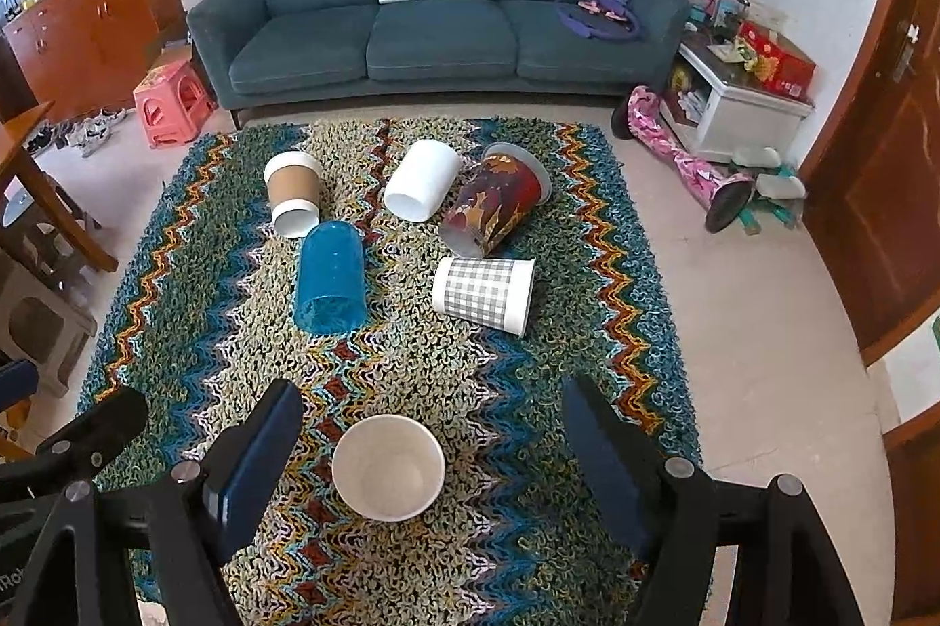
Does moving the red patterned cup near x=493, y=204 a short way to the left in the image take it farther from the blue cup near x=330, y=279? No
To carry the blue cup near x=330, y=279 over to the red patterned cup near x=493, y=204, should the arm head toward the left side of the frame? No
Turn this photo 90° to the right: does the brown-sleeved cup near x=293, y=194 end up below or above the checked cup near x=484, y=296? Above
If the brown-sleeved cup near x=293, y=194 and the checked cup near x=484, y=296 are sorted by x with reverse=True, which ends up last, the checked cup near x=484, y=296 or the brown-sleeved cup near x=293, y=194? The brown-sleeved cup
